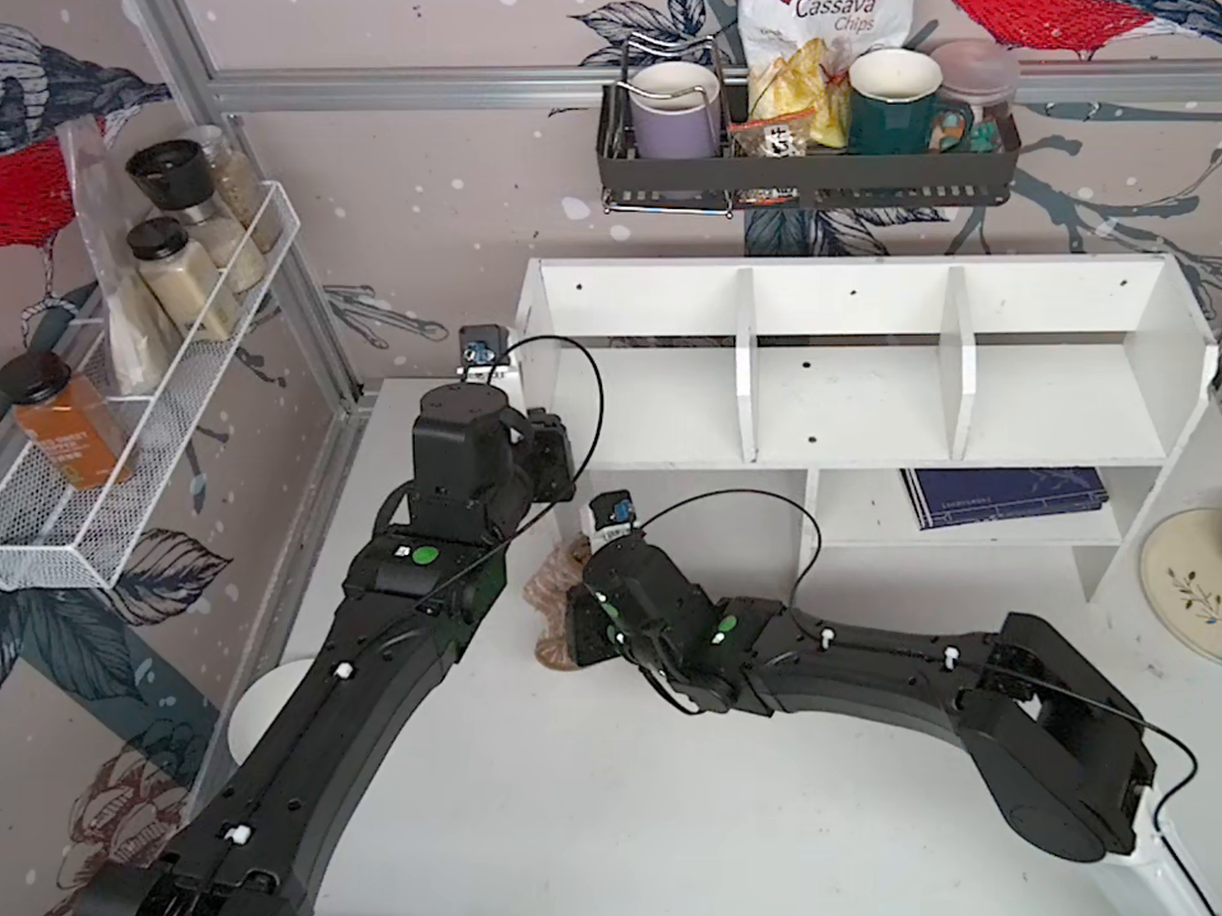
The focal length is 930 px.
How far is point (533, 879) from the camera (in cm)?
83.3
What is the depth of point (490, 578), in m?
0.597
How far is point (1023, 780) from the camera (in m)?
0.523
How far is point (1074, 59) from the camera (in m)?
0.970
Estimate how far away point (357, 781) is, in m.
0.486
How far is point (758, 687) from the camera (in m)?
0.665
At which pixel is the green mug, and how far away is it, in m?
(896, 103), 0.809 m
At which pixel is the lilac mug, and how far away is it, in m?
(675, 103), 0.816 m
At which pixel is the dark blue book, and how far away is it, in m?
(940, 493), 0.925 m
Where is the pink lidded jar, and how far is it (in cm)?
(981, 77), 85.7 cm
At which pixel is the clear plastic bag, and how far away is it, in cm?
(134, 359), 71.4 cm
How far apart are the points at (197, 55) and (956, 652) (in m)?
0.908
